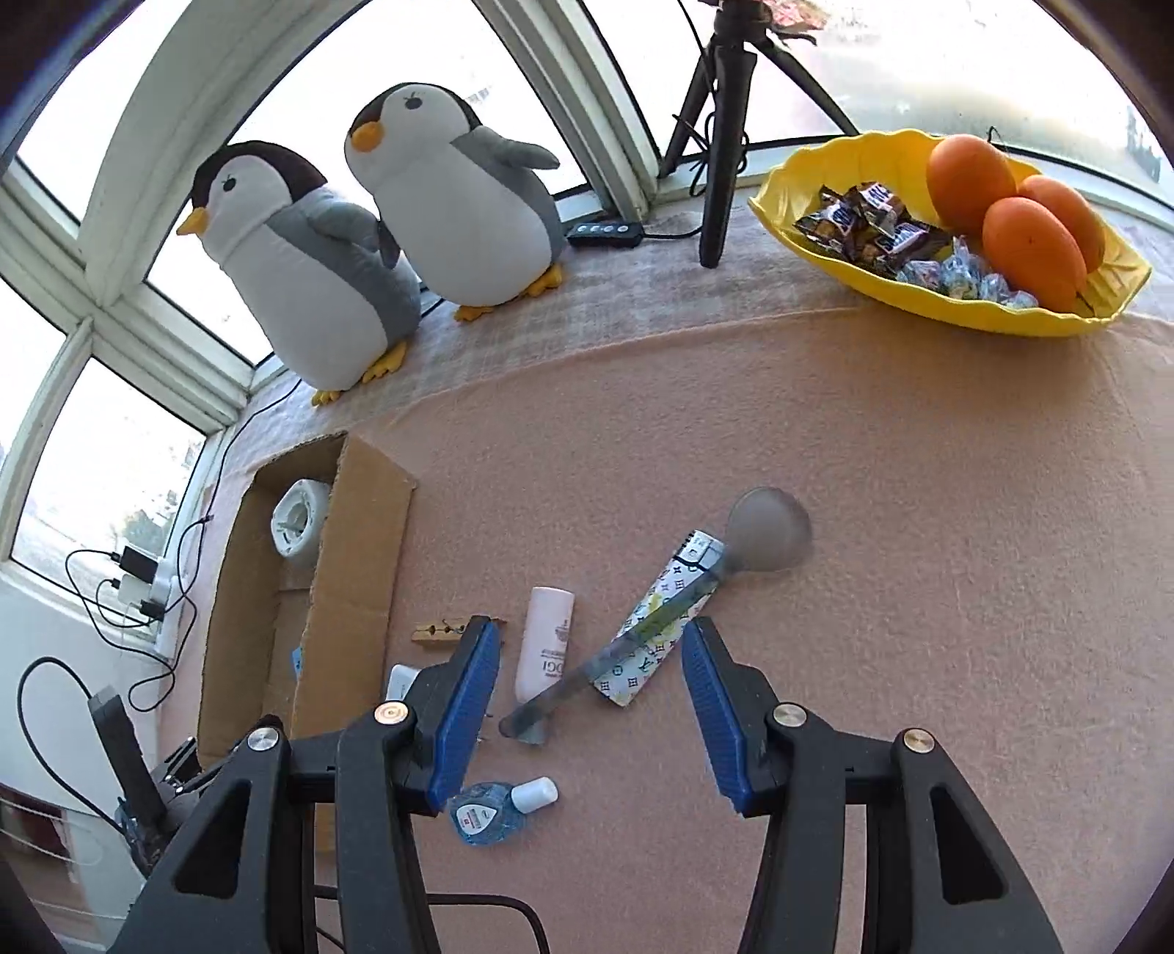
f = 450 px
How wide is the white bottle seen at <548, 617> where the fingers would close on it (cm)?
about 2.0 cm
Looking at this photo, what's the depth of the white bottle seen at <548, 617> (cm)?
about 19.7 cm
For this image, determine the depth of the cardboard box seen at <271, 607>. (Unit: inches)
about 12.2 in
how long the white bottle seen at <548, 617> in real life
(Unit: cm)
about 4.8 cm
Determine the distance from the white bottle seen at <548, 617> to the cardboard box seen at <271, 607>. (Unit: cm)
about 28.0 cm
